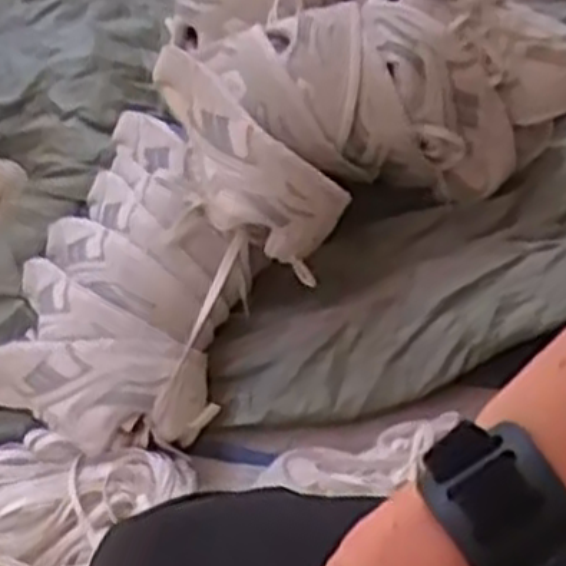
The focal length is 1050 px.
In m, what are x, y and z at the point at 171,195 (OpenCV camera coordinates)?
(-0.100, -0.078, 0.936)

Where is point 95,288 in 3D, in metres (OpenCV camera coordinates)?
(-0.162, 0.005, 0.902)

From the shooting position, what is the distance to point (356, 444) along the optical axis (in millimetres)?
923

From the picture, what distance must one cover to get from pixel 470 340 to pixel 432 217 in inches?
6.91

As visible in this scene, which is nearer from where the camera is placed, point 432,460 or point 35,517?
point 432,460

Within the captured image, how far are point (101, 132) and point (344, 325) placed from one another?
38.0cm

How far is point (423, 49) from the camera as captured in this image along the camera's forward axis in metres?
0.92

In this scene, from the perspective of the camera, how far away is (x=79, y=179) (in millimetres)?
1097

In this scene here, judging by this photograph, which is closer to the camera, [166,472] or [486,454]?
[486,454]

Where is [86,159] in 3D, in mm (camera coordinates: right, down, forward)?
(-213, -134, 1136)

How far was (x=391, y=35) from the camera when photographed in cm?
92.6

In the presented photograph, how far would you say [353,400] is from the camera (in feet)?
3.08

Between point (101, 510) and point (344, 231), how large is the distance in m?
0.40

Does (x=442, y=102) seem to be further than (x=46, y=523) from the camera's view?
Yes

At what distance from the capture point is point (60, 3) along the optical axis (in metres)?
1.27

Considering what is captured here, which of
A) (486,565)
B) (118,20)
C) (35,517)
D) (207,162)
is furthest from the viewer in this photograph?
(118,20)

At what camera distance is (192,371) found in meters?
0.90

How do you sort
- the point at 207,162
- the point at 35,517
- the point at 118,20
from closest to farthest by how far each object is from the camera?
the point at 35,517
the point at 207,162
the point at 118,20

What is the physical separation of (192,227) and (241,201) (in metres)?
0.06

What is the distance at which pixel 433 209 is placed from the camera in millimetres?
1057

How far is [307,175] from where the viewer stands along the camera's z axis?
85.0 centimetres

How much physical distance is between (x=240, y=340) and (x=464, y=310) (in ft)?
0.68

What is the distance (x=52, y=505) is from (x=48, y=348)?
0.435 ft
